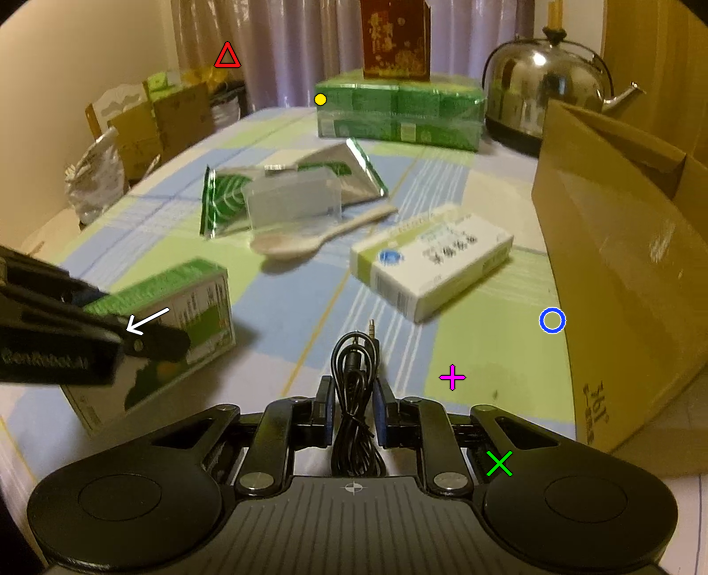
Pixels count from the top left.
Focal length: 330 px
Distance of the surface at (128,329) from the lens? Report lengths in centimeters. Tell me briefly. Maybe 11.9 centimeters.
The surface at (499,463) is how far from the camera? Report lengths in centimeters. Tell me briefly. I'd say 6.0 centimeters.
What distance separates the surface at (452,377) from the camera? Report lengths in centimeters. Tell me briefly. Depth: 18.6 centimeters.
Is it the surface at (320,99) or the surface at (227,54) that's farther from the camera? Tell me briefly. The surface at (227,54) is further away.
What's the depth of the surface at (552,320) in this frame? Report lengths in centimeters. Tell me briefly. Approximately 21.3 centimeters.
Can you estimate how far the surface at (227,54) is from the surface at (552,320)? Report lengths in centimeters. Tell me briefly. Straight line: 185.6 centimeters.
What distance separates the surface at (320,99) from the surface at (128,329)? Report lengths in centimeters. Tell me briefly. They're about 46.8 centimeters apart.
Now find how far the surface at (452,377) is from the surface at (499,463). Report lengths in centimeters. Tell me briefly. They're about 12.9 centimeters apart.
